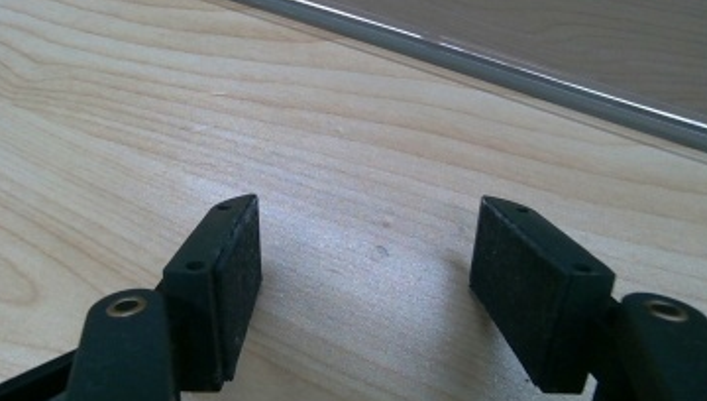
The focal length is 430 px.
Depth to the surface at (69, 299), please.
Options: 0.101 meters | 0.045 meters | 0.150 meters | 0.067 meters

0.101 meters

Depth check: is the surface at (277, 366) in front of the table at (65, 126) from the camera's point of view?
Options: Yes | No

Yes

Which one is farther, camera-wise: the surface at (633, 160) or the surface at (366, 14)?
Options: the surface at (366, 14) | the surface at (633, 160)

the surface at (366, 14)

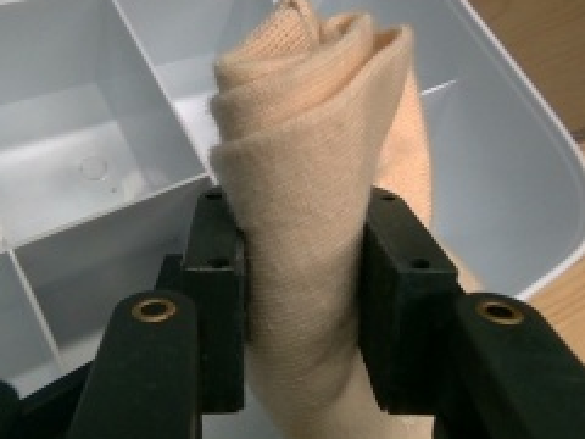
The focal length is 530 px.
Depth to the rolled beige cloth at (322, 149), please.
Options: 0.029 meters | 0.048 meters | 0.078 meters

0.078 meters

Depth check: is the surface at (361, 169) in front of the surface at (425, 15) from the camera's point of view?
Options: Yes | No

Yes

Which one is farther, camera-wise: the surface at (79, 210) or the surface at (6, 345)?
Options: the surface at (79, 210) | the surface at (6, 345)

the surface at (79, 210)

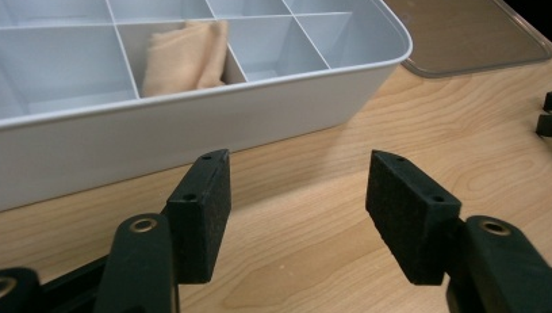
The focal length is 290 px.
Depth to the surface at (176, 118), please.
Options: 0.141 meters | 0.079 meters

0.141 meters

Depth check: is the box at (188, 129) in front of the cloth at (184, 56) from the camera's point of view?
Options: No | Yes

Yes

Which one is farther, camera-wise: the surface at (35, 180) or the surface at (280, 23)?
Options: the surface at (35, 180) | the surface at (280, 23)

the surface at (280, 23)

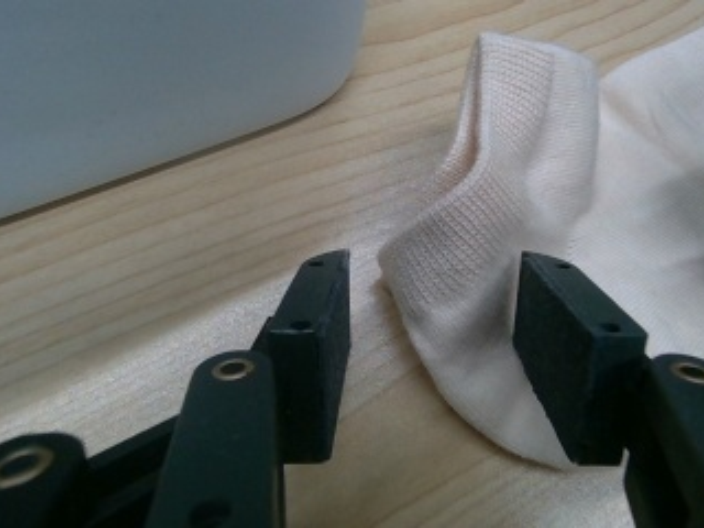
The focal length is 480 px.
Depth to the surface at (126, 115), please.
Options: 0.114 meters | 0.072 meters | 0.287 meters | 0.181 meters

0.114 meters

Which one is farther, camera-wise: the surface at (414, 421) or the sock at (584, 188)?
Options: the surface at (414, 421) | the sock at (584, 188)

the sock at (584, 188)

